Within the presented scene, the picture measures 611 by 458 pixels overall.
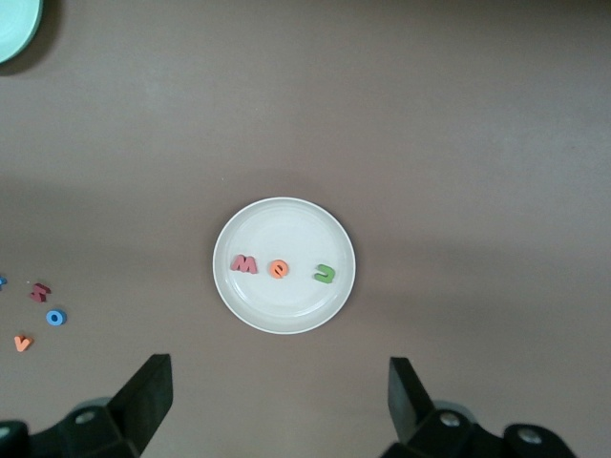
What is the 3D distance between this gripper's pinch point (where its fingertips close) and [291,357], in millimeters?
426

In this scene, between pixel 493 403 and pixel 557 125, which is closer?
pixel 557 125

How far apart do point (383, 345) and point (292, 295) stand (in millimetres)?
159

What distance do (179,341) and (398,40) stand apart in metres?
0.53

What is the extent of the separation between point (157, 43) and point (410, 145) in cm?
36.5

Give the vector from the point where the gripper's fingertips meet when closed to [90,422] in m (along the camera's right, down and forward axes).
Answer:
(-0.050, -0.006, -0.061)

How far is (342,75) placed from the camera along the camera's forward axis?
0.49 m

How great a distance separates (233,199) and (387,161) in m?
0.22

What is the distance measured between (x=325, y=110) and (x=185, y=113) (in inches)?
7.48

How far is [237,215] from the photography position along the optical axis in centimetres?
50.2

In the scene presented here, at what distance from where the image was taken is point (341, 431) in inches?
23.23

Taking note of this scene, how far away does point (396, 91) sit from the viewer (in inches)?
19.24

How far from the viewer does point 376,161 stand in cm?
50.7

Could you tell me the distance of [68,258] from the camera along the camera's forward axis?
0.55 metres

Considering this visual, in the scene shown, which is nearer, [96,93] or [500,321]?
[96,93]

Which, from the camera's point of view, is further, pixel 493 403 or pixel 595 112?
pixel 493 403

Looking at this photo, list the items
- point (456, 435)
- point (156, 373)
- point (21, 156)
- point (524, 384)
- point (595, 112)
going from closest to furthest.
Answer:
1. point (456, 435)
2. point (156, 373)
3. point (595, 112)
4. point (21, 156)
5. point (524, 384)

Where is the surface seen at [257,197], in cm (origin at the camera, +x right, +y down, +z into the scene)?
(-7.1, -4.6, 52.2)

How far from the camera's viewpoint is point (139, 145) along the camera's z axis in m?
0.51

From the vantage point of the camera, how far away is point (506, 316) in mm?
544

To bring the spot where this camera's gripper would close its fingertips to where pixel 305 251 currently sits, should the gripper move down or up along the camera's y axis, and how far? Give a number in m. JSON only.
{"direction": "up", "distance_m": 0.030}

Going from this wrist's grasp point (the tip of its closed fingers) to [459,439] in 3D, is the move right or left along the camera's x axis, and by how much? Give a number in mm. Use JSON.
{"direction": "right", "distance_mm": 51}

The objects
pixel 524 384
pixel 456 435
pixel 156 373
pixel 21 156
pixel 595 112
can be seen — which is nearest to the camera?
pixel 456 435

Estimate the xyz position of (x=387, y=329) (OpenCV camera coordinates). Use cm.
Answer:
(11.9, 14.9, 55.4)

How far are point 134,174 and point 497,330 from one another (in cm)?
57.9

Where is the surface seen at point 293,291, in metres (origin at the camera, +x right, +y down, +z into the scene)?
(-0.021, 0.089, 0.542)

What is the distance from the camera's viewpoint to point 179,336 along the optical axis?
567 millimetres
